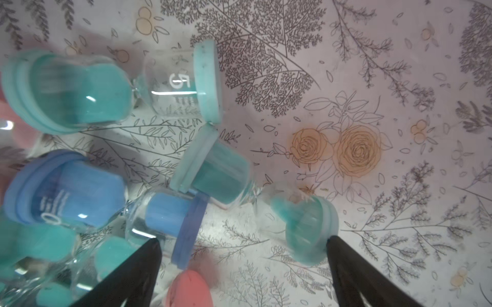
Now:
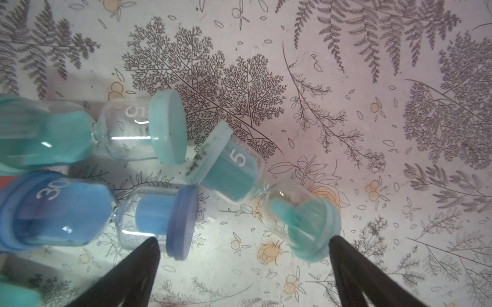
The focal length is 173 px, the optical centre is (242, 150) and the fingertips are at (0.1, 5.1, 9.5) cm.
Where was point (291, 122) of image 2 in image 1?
[330, 52]
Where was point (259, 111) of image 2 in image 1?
[295, 39]
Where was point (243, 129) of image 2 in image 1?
[278, 60]
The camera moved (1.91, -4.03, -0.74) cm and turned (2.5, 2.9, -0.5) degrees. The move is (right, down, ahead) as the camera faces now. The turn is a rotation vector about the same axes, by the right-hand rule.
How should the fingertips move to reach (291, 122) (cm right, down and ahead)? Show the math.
Match in image 1: (330, 52)
Lens distortion: small
With the camera's turn undone = (330, 52) rotated by (-2.5, -2.9, 0.5) degrees = (318, 65)
Disparity in y = 65 - 122 = -57 px
Pixels from centre = 65 - 150 = -85 px
Depth = (focal length * move down - pixels from centre * move ahead) / disparity = (173 * (-4.03) - (-85) * (-0.74)) / (-57) = (-697.19 - 62.9) / (-57) = -760.09 / (-57) = 13.3 cm
Right of the camera ≈ 3.7 cm
Down from the camera ≈ -2.0 cm
Offset = (right, down, depth) - fingertips = (3.7, -2.0, 13.3) - (0.1, 5.1, 9.5) = (3.6, -7.1, 3.8) cm
Between the fingers? no
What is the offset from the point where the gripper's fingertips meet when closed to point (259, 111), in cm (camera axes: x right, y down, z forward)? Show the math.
Match in image 1: (295, 39)
Lens distortion: small
With the camera's turn undone = (295, 39) rotated by (-2.5, -2.9, 0.5) degrees = (285, 51)
Disparity in y = 51 - 111 = -60 px
Pixels from centre = 51 - 150 = -99 px
Depth = (focal length * move down - pixels from centre * move ahead) / disparity = (173 * (-4.03) - (-99) * (-0.74)) / (-60) = (-697.19 - 73.26) / (-60) = -770.45 / (-60) = 12.8 cm
Right of the camera ≈ 1.2 cm
Down from the camera ≈ -2.7 cm
Offset = (right, down, depth) - fingertips = (1.2, -2.7, 12.8) - (0.1, 5.1, 9.5) = (1.1, -7.8, 3.3) cm
Between the fingers? no
